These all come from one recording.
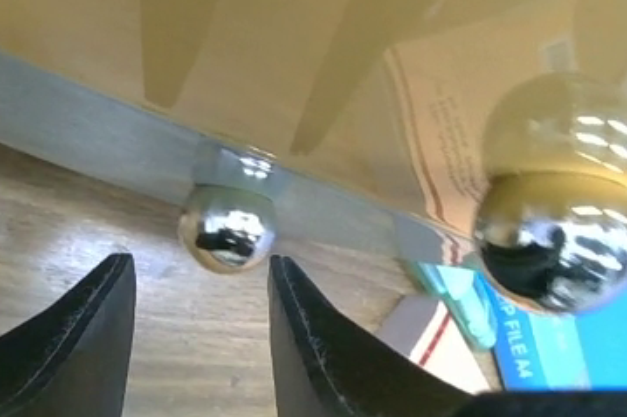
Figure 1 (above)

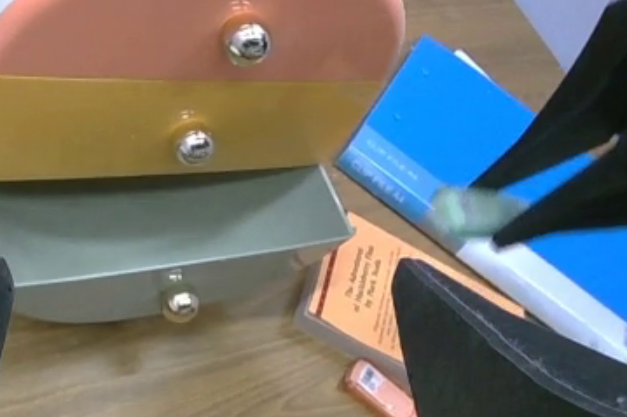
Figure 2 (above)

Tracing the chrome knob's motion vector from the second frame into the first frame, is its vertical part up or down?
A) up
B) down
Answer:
B) down
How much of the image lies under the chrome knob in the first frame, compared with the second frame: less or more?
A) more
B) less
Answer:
B) less
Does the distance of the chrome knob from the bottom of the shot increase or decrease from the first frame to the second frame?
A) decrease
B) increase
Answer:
B) increase
